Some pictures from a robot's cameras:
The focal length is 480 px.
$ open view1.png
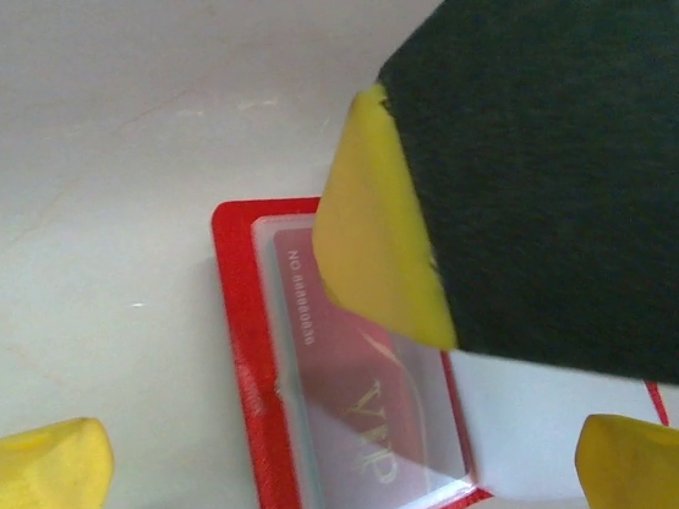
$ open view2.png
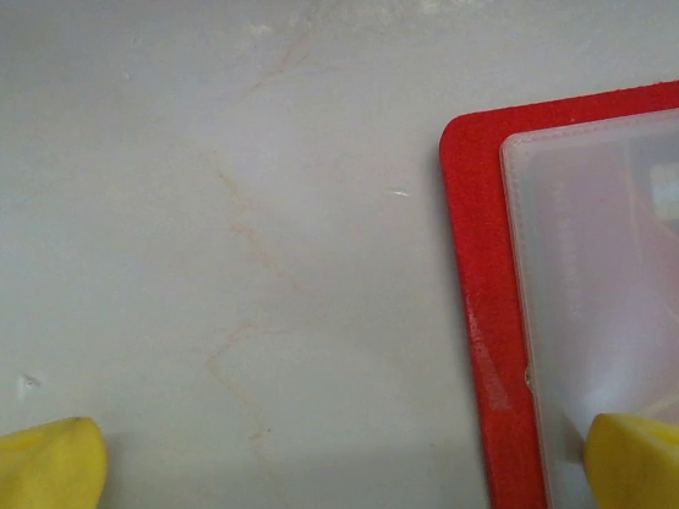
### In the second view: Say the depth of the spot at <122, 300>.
101 mm.

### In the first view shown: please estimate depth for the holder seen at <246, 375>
133 mm.

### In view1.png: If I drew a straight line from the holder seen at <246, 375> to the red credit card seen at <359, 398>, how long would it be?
34 mm.

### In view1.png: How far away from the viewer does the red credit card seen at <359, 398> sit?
142 mm.

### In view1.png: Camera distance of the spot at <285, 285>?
139 mm.

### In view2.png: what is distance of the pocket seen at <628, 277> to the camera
101 mm.

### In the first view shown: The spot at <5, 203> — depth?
138 mm.

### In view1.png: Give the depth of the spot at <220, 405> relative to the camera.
144 mm.

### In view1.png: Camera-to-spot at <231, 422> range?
144 mm.

